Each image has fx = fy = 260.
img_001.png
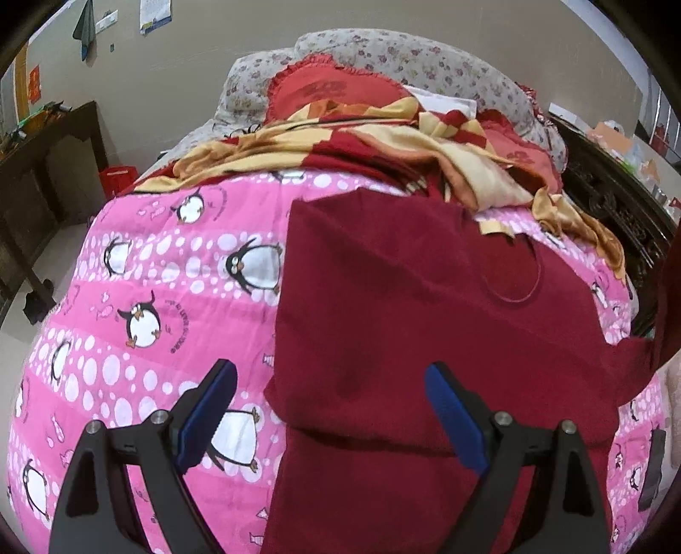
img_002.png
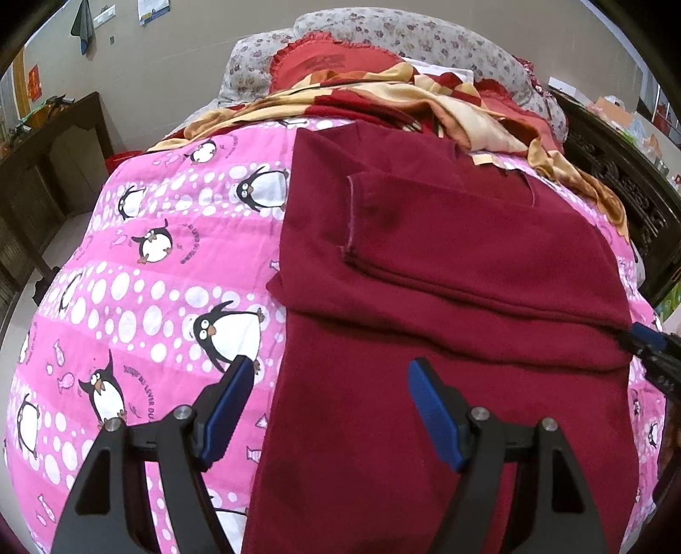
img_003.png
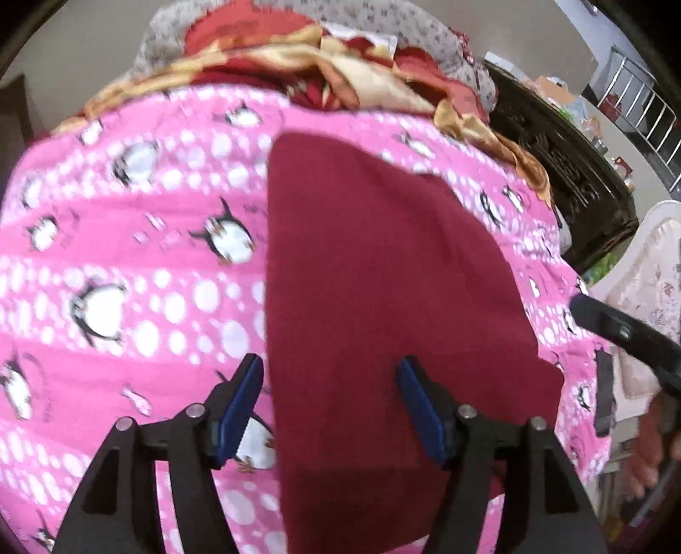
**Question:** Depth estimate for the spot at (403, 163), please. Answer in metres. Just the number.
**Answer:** 0.223

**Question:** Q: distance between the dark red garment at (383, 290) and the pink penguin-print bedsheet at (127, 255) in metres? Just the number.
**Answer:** 0.186

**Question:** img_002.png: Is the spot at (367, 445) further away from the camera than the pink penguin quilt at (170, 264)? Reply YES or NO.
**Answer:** NO

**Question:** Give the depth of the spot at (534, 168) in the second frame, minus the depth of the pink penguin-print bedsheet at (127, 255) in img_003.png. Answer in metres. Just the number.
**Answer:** 0.129

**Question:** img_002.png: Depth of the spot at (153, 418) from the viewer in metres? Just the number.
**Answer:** 0.126

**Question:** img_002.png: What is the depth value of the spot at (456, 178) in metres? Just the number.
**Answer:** 0.214

